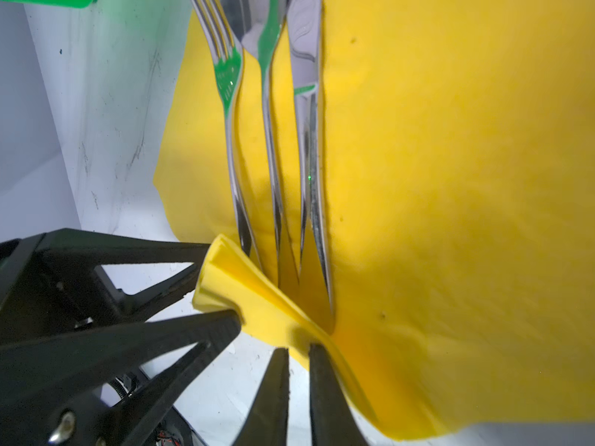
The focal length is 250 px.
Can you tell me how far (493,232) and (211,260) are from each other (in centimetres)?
8.8

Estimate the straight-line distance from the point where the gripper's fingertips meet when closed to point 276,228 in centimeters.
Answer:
5.2

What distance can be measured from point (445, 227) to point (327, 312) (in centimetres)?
5.7

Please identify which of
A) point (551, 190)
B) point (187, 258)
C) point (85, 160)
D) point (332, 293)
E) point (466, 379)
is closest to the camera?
point (551, 190)

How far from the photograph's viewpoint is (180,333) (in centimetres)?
9.7

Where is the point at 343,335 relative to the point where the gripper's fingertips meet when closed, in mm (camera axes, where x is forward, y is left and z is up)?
(10, -21, 4)

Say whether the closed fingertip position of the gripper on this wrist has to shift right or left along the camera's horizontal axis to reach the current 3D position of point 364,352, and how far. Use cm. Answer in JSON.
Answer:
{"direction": "right", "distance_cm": 2.8}

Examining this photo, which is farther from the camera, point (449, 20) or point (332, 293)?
point (332, 293)

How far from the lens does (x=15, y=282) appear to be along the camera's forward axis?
0.10 meters

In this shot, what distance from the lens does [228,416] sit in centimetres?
20.5

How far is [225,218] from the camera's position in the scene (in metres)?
0.14

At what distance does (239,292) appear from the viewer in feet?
0.32

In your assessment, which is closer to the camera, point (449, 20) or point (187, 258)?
point (449, 20)

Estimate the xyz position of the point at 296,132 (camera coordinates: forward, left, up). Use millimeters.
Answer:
(98, 1, 34)

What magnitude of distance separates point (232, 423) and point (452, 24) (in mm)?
256

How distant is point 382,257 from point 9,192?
2.125ft

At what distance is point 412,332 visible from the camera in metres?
0.09

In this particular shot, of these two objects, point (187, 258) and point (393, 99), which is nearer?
point (393, 99)

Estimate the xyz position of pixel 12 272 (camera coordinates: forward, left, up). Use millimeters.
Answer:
(102, 117, -19)

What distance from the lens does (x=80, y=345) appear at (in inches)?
3.24

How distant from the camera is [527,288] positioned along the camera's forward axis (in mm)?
63

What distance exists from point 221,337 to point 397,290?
0.08 meters

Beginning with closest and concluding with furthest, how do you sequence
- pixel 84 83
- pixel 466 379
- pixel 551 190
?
1. pixel 551 190
2. pixel 466 379
3. pixel 84 83

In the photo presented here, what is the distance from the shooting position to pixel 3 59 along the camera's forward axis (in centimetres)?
41.6

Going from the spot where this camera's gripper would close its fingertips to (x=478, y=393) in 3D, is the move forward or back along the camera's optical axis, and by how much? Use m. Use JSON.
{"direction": "back", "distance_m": 0.019}

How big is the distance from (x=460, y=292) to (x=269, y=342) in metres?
0.08

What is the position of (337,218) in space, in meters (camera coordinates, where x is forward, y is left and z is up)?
(0.097, -0.015, 0.002)
